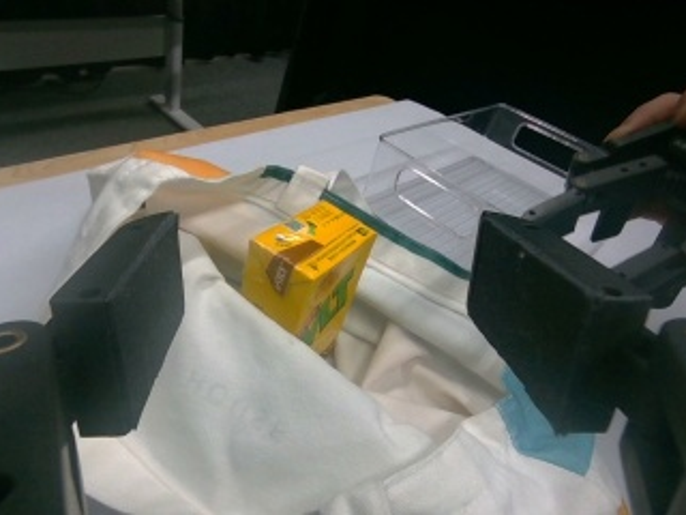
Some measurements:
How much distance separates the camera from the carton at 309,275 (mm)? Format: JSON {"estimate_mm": 221}
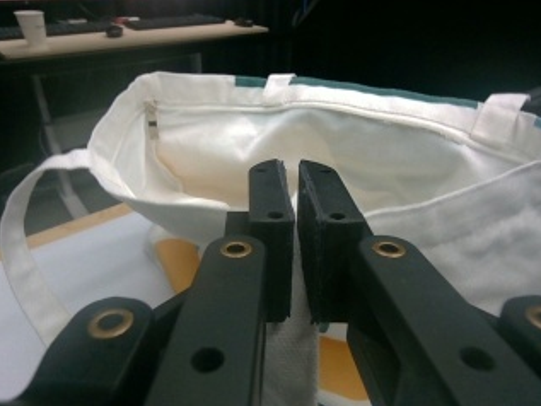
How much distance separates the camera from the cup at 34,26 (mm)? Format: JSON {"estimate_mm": 1037}
